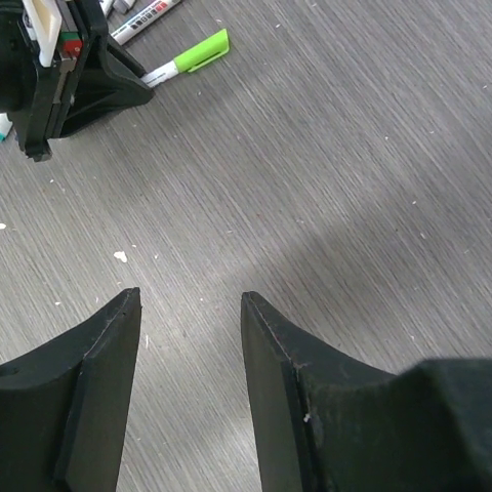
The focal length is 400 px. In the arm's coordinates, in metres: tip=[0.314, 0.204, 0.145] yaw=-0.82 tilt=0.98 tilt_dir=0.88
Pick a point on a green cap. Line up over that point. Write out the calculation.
Green cap: pixel (215, 46)
Going straight down, the gripper lands at: (228, 293)
Offset right in the picture: about -0.006 m
Offset up in the picture: about 0.172 m
Picture right, in the arm's axes = (cos(yaw), sin(yaw)) = (cos(-0.82), sin(-0.82)) = (0.682, -0.731)
Picture up, in the arm's axes = (-sin(yaw), cos(yaw)) = (0.731, 0.682)
Move = offset right * picture right + offset up * picture up = -0.006 * (0.682, -0.731) + 0.172 * (0.731, 0.682) = (0.122, 0.122) m
Target = tip + move = (0.314, 0.204) + (0.122, 0.122) = (0.436, 0.326) m
Length of the move = sqrt(0.122^2 + 0.122^2) = 0.173 m
Lined up to begin with (within 0.02 m)? 0.173 >= 0.02, so no
